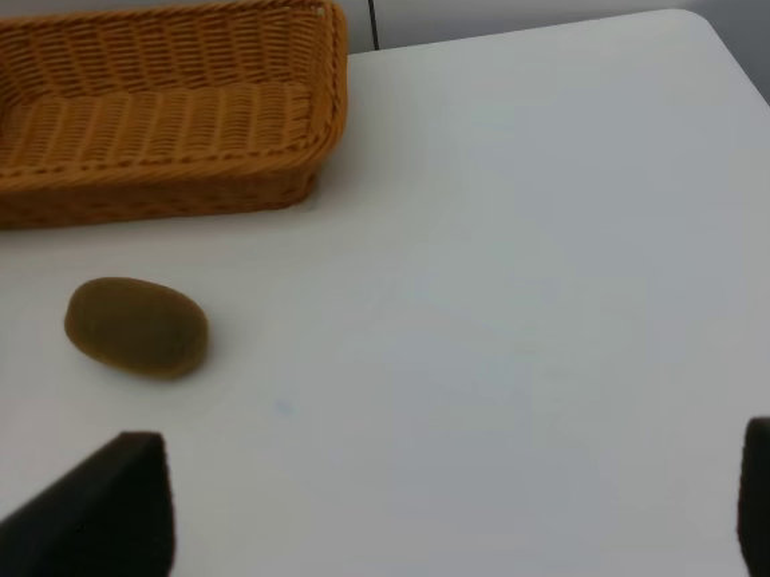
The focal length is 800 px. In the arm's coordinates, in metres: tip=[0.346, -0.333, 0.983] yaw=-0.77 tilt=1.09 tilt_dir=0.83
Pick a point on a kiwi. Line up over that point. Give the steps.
Kiwi: at (135, 325)
Going straight down, the gripper lands: below the picture
Gap right in the picture ≈ -0.170 m
Gap up in the picture ≈ 0.199 m
Picture right, in the arm's axes = (cos(yaw), sin(yaw)) = (cos(-0.77), sin(-0.77)) = (0.718, -0.696)
Picture up, in the arm's axes = (-sin(yaw), cos(yaw)) = (0.696, 0.718)
Move = gap right × picture right + gap up × picture up = -0.170 × (0.718, -0.696) + 0.199 × (0.696, 0.718) = (0.016, 0.261) m
Goal = tip + move = (0.346, -0.333) + (0.016, 0.261) = (0.362, -0.072) m
Length of the move = √(0.016² + 0.261²) = 0.261 m
Lined up before the move (within 0.02 m)? 0.261 ≥ 0.02, so no
